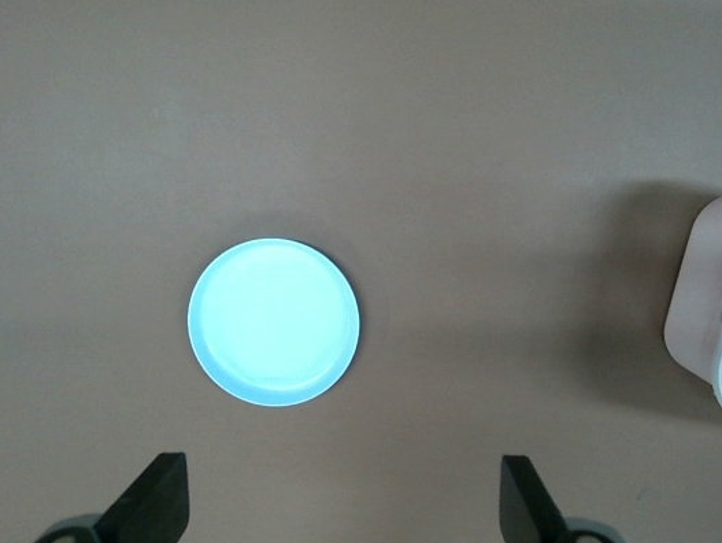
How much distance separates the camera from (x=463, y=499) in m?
0.613

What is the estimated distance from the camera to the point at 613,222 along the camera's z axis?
570mm

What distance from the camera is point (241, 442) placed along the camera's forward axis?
2.010 ft

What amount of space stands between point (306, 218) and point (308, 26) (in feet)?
0.649

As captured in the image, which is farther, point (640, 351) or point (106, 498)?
point (106, 498)

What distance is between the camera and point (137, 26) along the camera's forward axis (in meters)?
0.561

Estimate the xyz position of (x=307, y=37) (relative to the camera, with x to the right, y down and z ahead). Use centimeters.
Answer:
(-5.5, -24.2, 55.7)

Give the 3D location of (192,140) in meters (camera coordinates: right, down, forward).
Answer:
(-0.179, -0.139, 0.573)

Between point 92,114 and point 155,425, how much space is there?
0.350 meters

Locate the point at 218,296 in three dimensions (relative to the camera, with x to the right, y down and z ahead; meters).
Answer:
(-0.156, 0.028, 0.587)

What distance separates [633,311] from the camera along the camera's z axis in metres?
0.580

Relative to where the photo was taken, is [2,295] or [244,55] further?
[2,295]

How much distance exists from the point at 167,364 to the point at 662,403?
1.858 feet

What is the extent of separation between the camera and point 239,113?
568 millimetres

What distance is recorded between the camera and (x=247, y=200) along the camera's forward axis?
0.579 m

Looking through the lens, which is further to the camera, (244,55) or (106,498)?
(106,498)

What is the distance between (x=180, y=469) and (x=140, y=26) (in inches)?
21.54

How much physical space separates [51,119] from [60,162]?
0.045 meters

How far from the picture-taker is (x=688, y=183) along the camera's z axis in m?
0.562

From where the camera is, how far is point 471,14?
549mm

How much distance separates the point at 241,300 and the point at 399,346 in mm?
181
